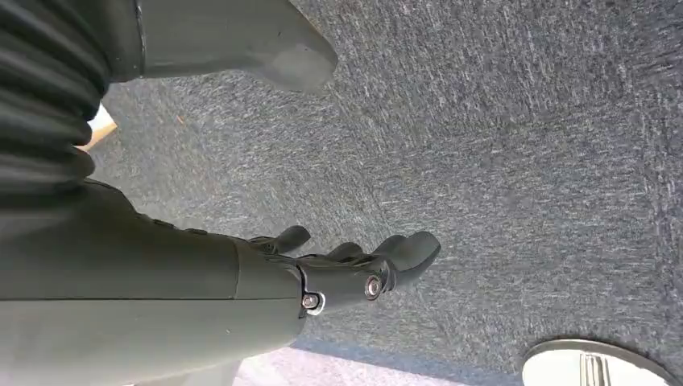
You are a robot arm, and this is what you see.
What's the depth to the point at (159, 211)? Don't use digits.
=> one hundred forty-three centimetres
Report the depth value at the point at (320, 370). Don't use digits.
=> one hundred fifty-five centimetres
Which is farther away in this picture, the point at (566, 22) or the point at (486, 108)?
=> the point at (486, 108)
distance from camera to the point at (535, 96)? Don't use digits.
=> fifty-seven centimetres
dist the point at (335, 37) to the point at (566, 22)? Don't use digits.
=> thirty-eight centimetres
